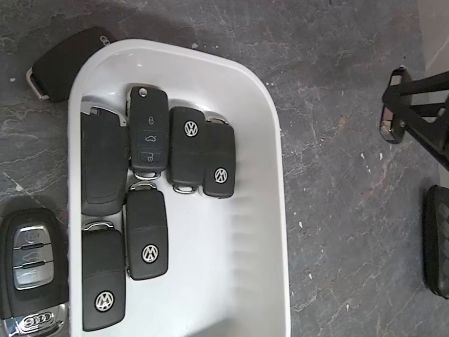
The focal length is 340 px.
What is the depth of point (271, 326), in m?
0.29
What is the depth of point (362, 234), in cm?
46.1
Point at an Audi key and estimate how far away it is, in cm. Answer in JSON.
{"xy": [34, 271], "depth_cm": 22.1}
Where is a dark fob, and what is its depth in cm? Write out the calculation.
Pixel: (68, 62)
Edges: (38, 95), (94, 26)
Apparent span = √((94 − 38)² + (95 − 26)²) = 89 px
Real span ≈ 6.2 cm
Distance from the camera = focal length × real span ÷ apparent span = 340 × 6.2 ÷ 89 = 23.7 cm
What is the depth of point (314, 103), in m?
0.42
